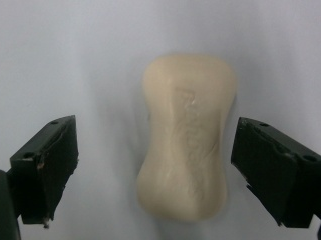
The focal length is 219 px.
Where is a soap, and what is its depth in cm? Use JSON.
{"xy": [187, 135], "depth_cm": 10.9}
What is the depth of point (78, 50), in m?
0.138
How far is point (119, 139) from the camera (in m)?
0.142
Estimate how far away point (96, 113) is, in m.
0.141
